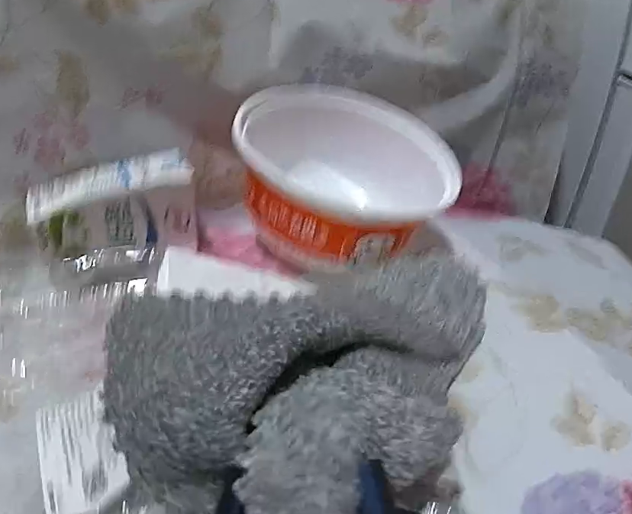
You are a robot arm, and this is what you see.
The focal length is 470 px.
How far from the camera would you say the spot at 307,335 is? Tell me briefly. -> The depth of the spot at 307,335 is 14.7 centimetres.
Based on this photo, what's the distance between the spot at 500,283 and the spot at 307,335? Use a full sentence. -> The vector from the spot at 500,283 to the spot at 307,335 has a length of 21.9 centimetres.
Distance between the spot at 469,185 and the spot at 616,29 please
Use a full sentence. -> Taking depth into account, the spot at 469,185 and the spot at 616,29 are 31.7 centimetres apart.
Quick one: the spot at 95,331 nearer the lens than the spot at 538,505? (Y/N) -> N
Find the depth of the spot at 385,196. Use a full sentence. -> From where the picture was taken, the spot at 385,196 is about 35.8 centimetres away.
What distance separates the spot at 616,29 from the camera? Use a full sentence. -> The spot at 616,29 appears at a camera distance of 44.5 centimetres.
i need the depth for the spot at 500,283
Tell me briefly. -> The depth of the spot at 500,283 is 31.9 centimetres.
